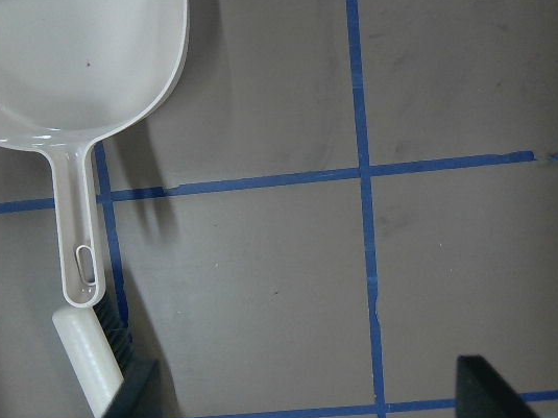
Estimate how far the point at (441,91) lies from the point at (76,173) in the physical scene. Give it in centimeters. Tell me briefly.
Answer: The distance from the point at (76,173) to the point at (441,91) is 32.2 cm.
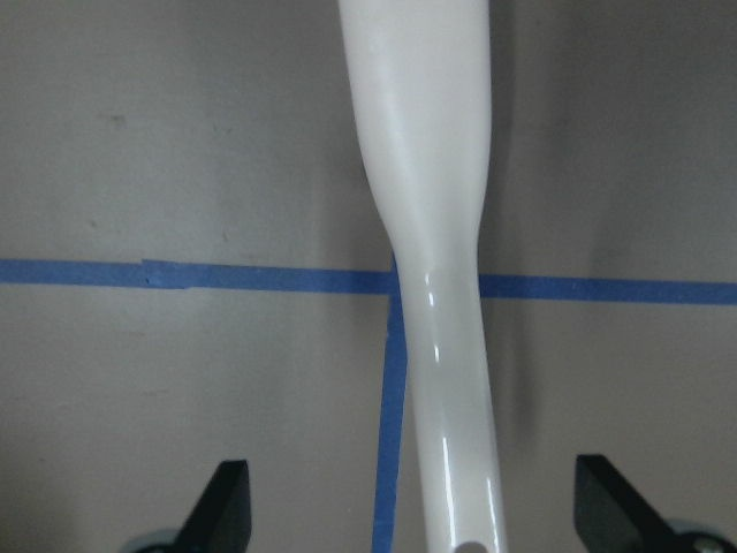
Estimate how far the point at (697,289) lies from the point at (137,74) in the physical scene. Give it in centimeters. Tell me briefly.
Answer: The distance from the point at (137,74) to the point at (697,289) is 23.3 cm.
